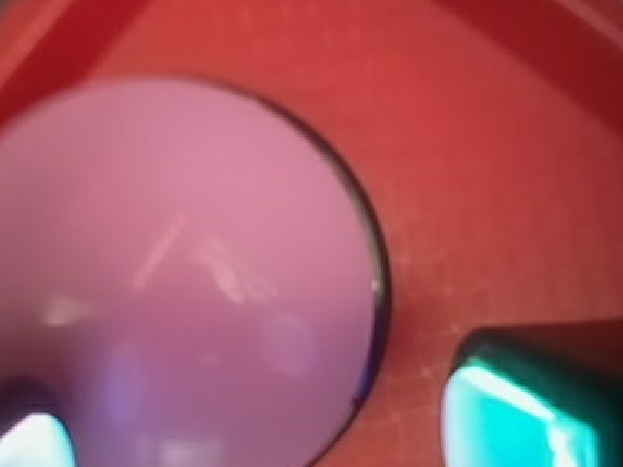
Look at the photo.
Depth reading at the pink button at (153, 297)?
Close to 3.1 in.

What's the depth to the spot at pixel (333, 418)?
I'd say 3.1 in.

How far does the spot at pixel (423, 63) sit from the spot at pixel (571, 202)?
I'd say 1.9 in.

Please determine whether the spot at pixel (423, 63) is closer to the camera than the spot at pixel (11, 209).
Nope.

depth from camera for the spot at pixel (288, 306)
Roughly 3.1 in from the viewpoint.

